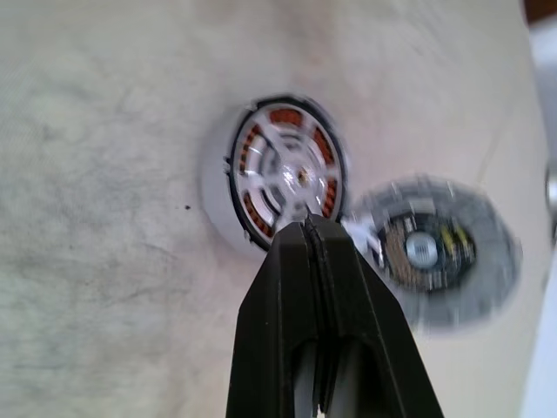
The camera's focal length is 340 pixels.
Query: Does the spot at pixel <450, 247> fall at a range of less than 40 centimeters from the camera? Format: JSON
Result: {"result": true}
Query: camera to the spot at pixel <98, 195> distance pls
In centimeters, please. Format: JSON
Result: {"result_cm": 14.9}
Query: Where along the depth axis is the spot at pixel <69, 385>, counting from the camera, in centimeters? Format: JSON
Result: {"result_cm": 13.7}
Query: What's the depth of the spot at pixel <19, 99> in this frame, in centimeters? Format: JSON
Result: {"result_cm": 13.3}
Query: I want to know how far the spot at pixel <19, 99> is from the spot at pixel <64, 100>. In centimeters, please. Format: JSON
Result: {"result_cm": 1.6}
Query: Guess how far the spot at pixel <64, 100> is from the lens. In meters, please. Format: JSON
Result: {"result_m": 0.143}
